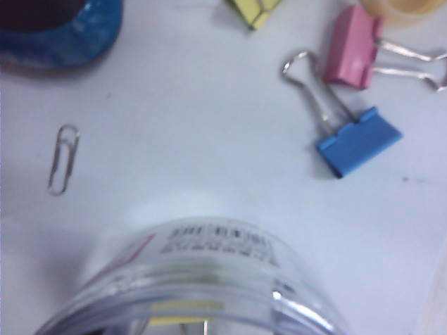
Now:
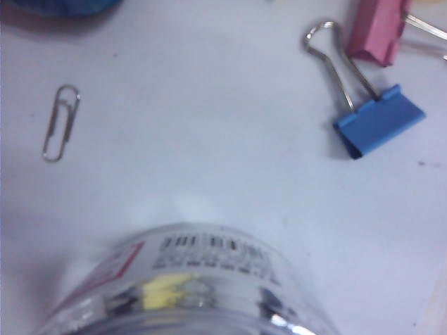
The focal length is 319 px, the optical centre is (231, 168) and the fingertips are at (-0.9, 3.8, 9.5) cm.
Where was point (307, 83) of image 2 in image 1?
[288, 110]
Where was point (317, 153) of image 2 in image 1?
[303, 173]
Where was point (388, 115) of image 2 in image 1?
[367, 136]
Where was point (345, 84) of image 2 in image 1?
[323, 109]
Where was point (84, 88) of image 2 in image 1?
[82, 125]
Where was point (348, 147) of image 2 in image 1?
[331, 168]
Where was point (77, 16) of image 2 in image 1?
[71, 65]
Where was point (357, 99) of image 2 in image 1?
[336, 122]
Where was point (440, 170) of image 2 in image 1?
[424, 185]
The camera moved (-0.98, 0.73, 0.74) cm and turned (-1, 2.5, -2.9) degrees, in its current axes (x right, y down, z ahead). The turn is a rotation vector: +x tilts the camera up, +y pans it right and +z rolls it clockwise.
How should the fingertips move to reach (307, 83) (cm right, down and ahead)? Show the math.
Same point in image 1: (288, 110)
Lens distortion: small
Corrected for the turn = (288, 110) rotated by (1, -2.5, 2.9) degrees = (277, 107)
Parallax in x = 277 − 307 = -30 px
Pixels from centre = 277 − 231 = 46 px
Depth = (focal length × move right − pixels from centre × move ahead) ÷ parallax = (319 × (-0.98) − 46 × 0.74) ÷ (-30) = (-312.62 − 34.04) ÷ (-30) = -346.66 ÷ (-30) = 11.6 cm
Right of the camera = (x − centre x) × depth ÷ focal length = (307 − 231) × 11.6 ÷ 319 = 2.8 cm
Down from the camera = (y − centre y) × depth ÷ focal length = (83 − 168) × 11.6 ÷ 319 = -3.1 cm
Offset = (right, down, depth) − fingertips = (2.8, -3.1, 11.6) − (-0.9, 3.8, 9.5) = (3.7, -6.9, 2.1) cm
Between the fingers? no
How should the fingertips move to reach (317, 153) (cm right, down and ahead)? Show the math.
Same point in image 1: (303, 173)
Lens distortion: small
Corrected for the turn = (303, 173) rotated by (1, -2.5, 2.9) degrees = (288, 171)
Parallax in x = 288 − 317 = -29 px
Pixels from centre = 288 − 231 = 57 px
Depth = (focal length × move right − pixels from centre × move ahead) ÷ parallax = (319 × (-0.98) − 57 × 0.74) ÷ (-29) = (-312.62 − 42.18) ÷ (-29) = -354.8 ÷ (-29) = 12.2 cm
Right of the camera = (x − centre x) × depth ÷ focal length = (317 − 231) × 12.2 ÷ 319 = 3.3 cm
Down from the camera = (y − centre y) × depth ÷ focal length = (153 − 168) × 12.2 ÷ 319 = -0.6 cm
Offset = (right, down, depth) − fingertips = (3.3, -0.6, 12.2) − (-0.9, 3.8, 9.5) = (4.2, -4.4, 2.7) cm
Between the fingers? no
